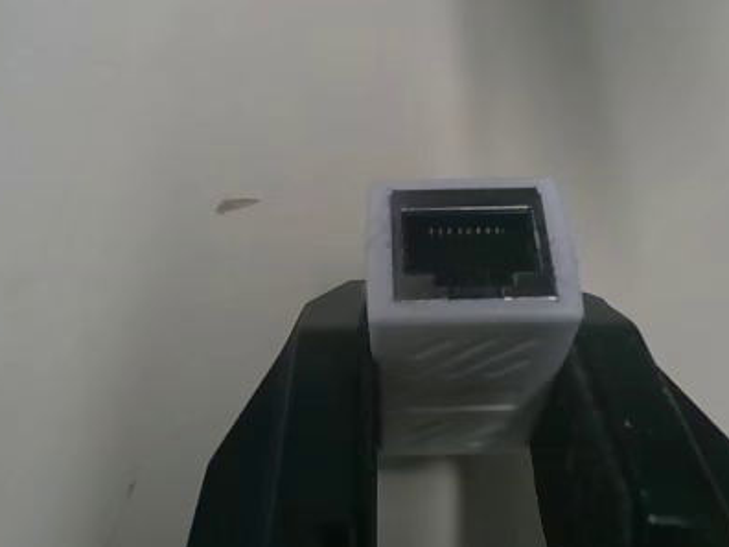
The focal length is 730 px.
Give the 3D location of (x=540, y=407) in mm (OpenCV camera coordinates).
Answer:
(20, 15, 82)

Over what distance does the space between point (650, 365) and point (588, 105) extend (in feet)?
0.25

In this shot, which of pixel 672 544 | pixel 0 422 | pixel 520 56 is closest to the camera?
pixel 672 544

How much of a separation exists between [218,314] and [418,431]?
3.9cm

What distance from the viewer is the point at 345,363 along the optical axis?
0.07 meters

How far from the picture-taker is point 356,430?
0.215ft

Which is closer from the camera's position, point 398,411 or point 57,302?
point 398,411

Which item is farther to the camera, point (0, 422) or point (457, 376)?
point (0, 422)

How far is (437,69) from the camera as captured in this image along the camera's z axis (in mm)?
137

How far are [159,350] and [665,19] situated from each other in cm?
11.7

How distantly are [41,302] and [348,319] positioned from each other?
5.7 cm

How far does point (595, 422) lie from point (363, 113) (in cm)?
8.1

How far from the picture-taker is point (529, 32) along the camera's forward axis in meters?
0.14

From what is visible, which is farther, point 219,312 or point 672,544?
point 219,312

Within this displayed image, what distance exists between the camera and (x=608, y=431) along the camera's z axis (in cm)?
6.5

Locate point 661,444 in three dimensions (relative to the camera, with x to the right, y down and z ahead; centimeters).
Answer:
(2.6, 1.5, 6.3)

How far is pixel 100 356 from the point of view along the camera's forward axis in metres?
0.11

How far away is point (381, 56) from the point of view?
0.14 m

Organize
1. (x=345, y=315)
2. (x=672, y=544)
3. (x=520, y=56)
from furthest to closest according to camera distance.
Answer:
(x=520, y=56) > (x=345, y=315) > (x=672, y=544)

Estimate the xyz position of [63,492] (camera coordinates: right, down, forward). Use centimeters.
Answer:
(-4.0, 2.9, 9.9)

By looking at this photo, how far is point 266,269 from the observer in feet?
0.38

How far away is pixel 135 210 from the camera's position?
0.12 meters

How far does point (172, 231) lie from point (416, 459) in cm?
5.4
